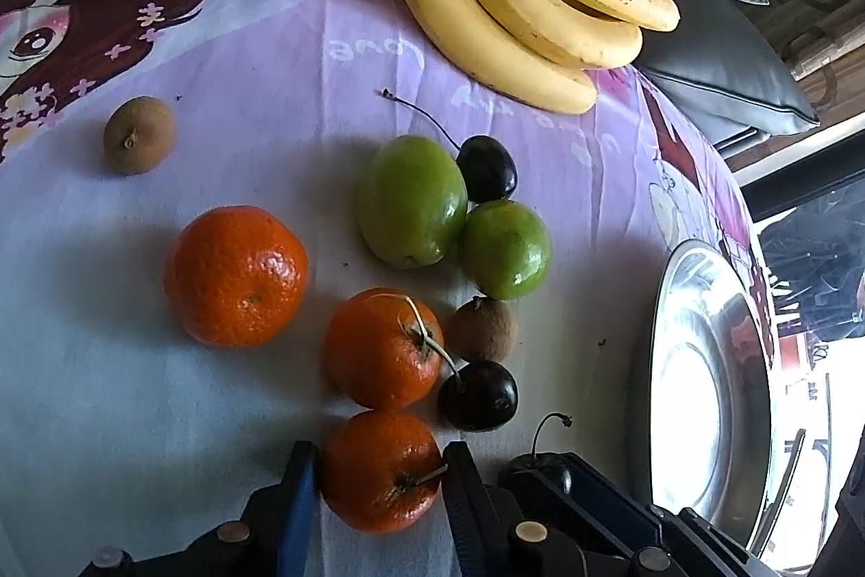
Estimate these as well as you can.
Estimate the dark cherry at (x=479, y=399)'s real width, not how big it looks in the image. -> Around 3 centimetres
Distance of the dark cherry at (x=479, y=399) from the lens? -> Around 14 centimetres
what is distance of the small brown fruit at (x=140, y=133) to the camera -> Around 10 centimetres
